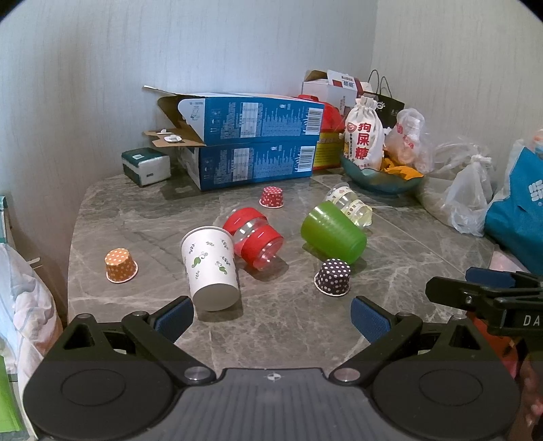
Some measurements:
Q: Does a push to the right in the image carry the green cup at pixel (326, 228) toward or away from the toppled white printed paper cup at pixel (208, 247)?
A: Away from.
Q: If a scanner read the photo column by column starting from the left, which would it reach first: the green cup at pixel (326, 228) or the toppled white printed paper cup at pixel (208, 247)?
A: The toppled white printed paper cup.
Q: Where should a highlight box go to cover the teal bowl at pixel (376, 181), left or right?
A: Right.
